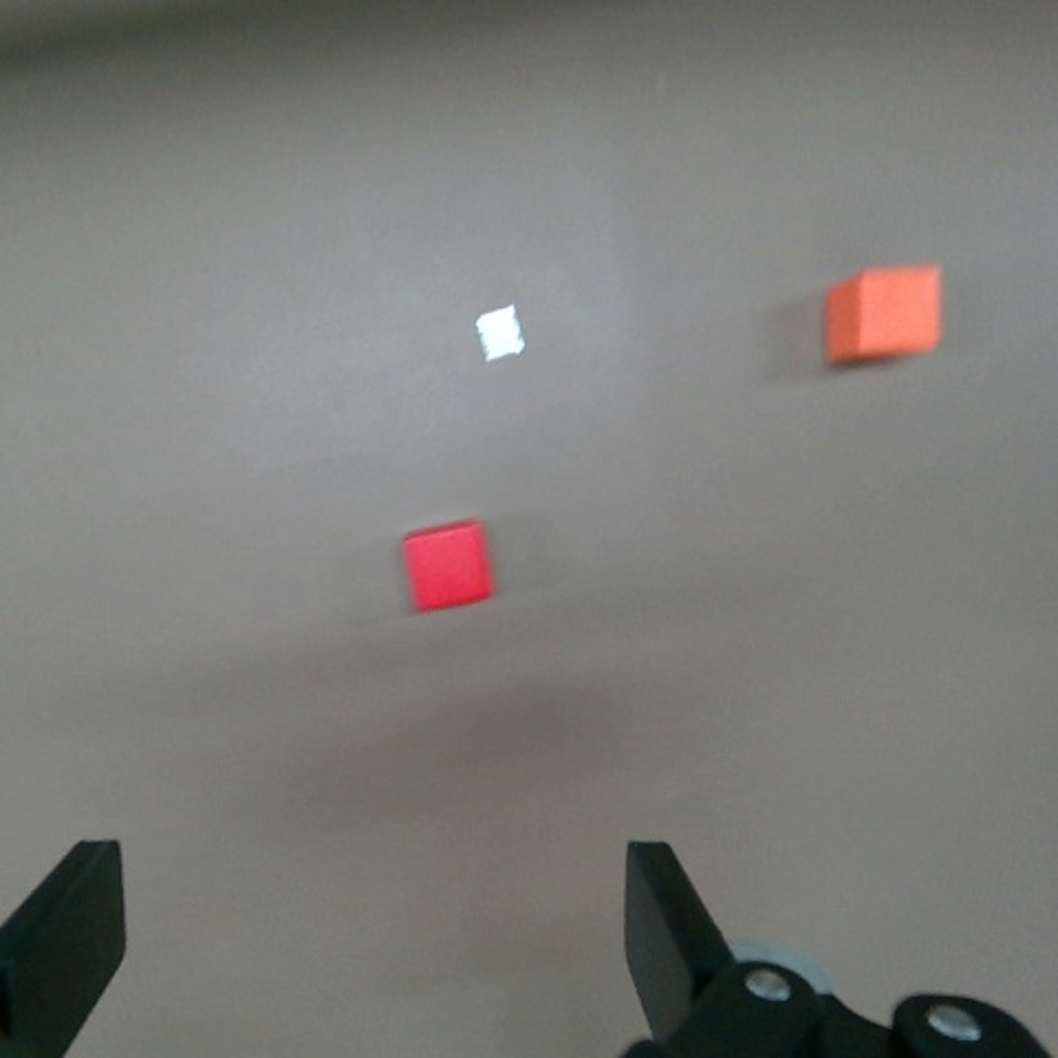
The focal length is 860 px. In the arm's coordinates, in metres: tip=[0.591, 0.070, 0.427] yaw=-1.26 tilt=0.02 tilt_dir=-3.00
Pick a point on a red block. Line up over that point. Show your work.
Red block: pixel (446, 563)
Where the gripper would land: (417, 568)
Error right in the picture ≈ 0.019 m
Error up in the picture ≈ 0.003 m
Picture right, in the arm's axes = (cos(yaw), sin(yaw)) = (cos(-1.26), sin(-1.26)) = (0.306, -0.952)
Picture up, in the arm's axes = (-sin(yaw), cos(yaw)) = (0.952, 0.306)
Move = error right · picture right + error up · picture up = 0.019 · (0.306, -0.952) + 0.003 · (0.952, 0.306) = (0.009, -0.017) m
New position = tip + move = (0.591, 0.070) + (0.009, -0.017) = (0.600, 0.053) m
Distance to move = √(0.009² + (-0.017)²) = 0.019 m
Lined up to begin with (within 0.02 m)? 0.019 < 0.02, so yes
